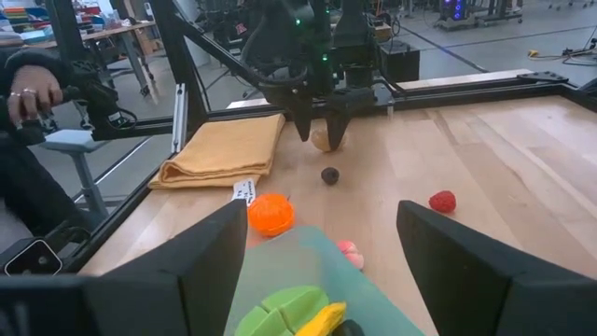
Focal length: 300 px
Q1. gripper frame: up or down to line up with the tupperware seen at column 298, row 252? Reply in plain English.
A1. In the gripper's frame, the vertical direction toward the tupperware seen at column 298, row 252 is down.

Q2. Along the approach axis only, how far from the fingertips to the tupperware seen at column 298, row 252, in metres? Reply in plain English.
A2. Moving straight along its axis, the tool tip reaches the level of the tupperware seen at column 298, row 252 after 0.159 metres.

